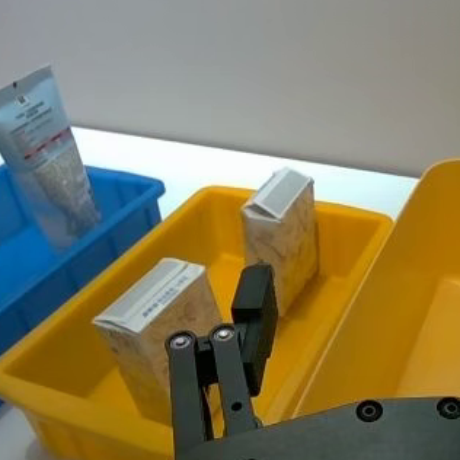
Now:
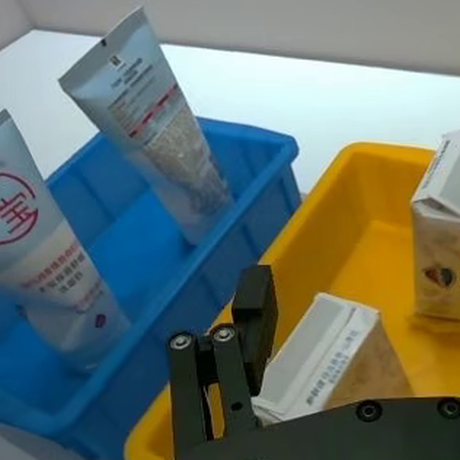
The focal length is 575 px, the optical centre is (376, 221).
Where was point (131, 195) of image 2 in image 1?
[9, 229]
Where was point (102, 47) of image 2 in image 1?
[13, 87]
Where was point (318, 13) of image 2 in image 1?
[196, 102]
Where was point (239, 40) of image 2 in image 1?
[126, 120]
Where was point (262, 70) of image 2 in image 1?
[144, 146]
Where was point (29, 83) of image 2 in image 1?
out of view
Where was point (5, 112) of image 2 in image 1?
out of view
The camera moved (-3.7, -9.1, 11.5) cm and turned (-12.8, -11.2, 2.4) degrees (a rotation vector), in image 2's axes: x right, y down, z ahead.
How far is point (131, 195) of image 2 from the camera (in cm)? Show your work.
Match in image 1: (9, 229)
Lens distortion: small
Without the rotation = (9, 229) rotated by (12.8, 11.2, -2.4) degrees = (145, 116)
Disparity in y = 116 − 195 = -79 px
Pixels from centre = 116 − 221 = -105 px
Depth = (focal length × move down − pixels from centre × move ahead) / disparity = (575 × (-9.1) − (-105) × 11.5) / (-79) = (-5232.5 − (-1207.5)) / (-79) = -4025 / (-79) = 50.9 cm
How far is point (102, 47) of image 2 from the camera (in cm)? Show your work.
Match in image 1: (13, 87)
Lens distortion: too large to triangulate
Depth by eye ≈ 34.4 cm
